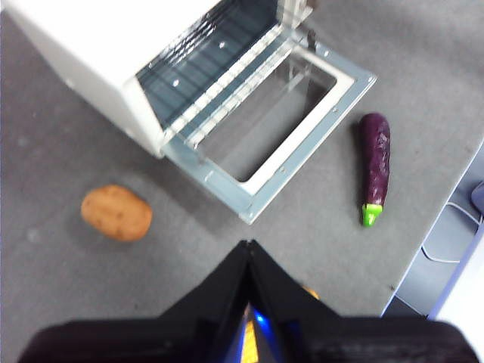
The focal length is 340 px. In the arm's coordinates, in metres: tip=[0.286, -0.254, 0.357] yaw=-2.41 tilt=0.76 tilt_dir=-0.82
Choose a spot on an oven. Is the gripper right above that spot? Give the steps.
Oven: at (152, 53)
Going straight down, the gripper lands at: (255, 310)
Offset right in the image ≈ -0.093 m
Offset up in the image ≈ 0.219 m
Image right, in the arm's axes = (cos(yaw), sin(yaw)) = (cos(-2.41), sin(-2.41)) = (-0.744, -0.668)
Image up, in the arm's axes = (-sin(yaw), cos(yaw)) = (0.668, -0.744)
Move = offset right × image right + offset up × image up = -0.093 × (-0.744, -0.668) + 0.219 × (0.668, -0.744) = (0.215, -0.101) m
Goal = tip + move = (0.286, -0.254) + (0.215, -0.101) = (0.501, -0.355) m
Distance to move = √(0.215² + (-0.101)²) = 0.238 m
Lined up (within 0.02 m)? 0.238 ≥ 0.02, so no
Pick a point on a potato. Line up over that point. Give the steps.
Potato: at (117, 214)
Going straight down, the gripper lands at: (255, 310)
Offset right in the image ≈ -0.171 m
Offset up in the image ≈ 0.112 m
Image right, in the arm's axes = (cos(yaw), sin(yaw)) = (cos(-2.41), sin(-2.41)) = (-0.744, -0.668)
Image up, in the arm's axes = (-sin(yaw), cos(yaw)) = (0.668, -0.744)
Move = offset right × image right + offset up × image up = -0.171 × (-0.744, -0.668) + 0.112 × (0.668, -0.744) = (0.202, 0.031) m
Goal = tip + move = (0.286, -0.254) + (0.202, 0.031) = (0.488, -0.223) m
Distance to move = √(0.202² + 0.031²) = 0.204 m
Lined up to begin with (within 0.02 m)? 0.204 ≥ 0.02, so no
